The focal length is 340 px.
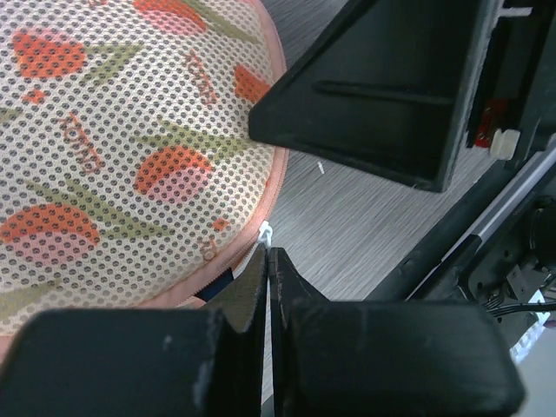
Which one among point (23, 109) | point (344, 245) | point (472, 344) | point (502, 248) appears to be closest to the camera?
point (472, 344)

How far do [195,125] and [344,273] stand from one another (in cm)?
14.9

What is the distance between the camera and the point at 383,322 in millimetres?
33

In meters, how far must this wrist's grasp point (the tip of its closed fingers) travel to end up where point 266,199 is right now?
0.02

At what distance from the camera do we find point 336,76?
0.11 metres

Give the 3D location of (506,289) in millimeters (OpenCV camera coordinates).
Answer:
(197, 68, 291)

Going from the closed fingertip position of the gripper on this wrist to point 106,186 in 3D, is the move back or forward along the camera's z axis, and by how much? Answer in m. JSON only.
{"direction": "back", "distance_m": 0.022}

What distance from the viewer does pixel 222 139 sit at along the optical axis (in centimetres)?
14.6

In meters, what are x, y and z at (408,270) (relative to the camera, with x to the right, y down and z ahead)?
(0.103, 0.048, 0.270)

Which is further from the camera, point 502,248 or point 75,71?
point 502,248

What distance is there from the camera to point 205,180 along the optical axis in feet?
0.46

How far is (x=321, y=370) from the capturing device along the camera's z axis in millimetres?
33

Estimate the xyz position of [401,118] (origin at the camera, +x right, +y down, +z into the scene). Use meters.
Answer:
(0.037, -0.028, 0.102)

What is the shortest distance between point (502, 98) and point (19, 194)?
17.4cm

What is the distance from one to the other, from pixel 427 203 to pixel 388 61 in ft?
0.62

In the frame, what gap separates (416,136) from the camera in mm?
101

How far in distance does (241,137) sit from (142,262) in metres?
0.07

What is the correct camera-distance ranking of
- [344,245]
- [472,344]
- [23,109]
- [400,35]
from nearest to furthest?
[472,344]
[400,35]
[23,109]
[344,245]

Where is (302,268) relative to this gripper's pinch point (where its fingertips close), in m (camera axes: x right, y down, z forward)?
(0.019, 0.020, 0.077)

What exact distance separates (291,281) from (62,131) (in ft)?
0.32

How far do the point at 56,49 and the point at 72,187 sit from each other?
0.05m

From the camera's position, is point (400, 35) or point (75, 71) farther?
point (75, 71)

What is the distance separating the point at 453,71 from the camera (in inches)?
3.49

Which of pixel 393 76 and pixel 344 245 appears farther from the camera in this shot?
pixel 344 245

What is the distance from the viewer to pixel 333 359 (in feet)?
0.10

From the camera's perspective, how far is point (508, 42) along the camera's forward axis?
0.370ft

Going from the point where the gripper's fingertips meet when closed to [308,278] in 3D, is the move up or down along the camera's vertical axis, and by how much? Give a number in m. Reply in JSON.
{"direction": "down", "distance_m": 0.027}
